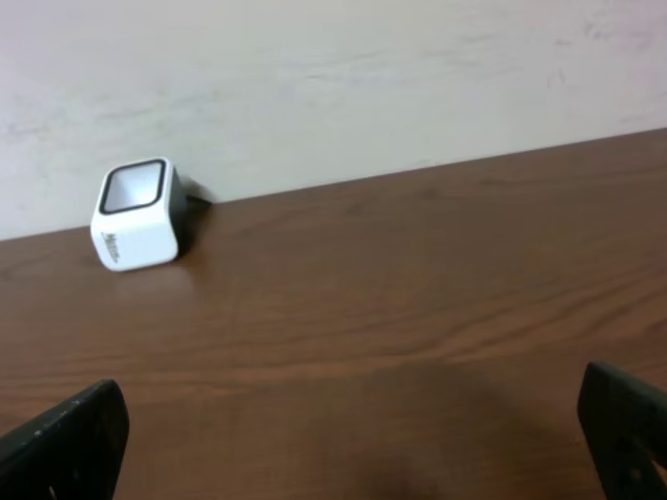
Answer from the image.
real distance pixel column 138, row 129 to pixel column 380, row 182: 12.5 inches
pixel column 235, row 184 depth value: 24.2 inches
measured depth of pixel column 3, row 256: 24.1 inches
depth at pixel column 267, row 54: 20.8 inches
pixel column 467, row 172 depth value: 22.6 inches
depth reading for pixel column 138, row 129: 22.6 inches
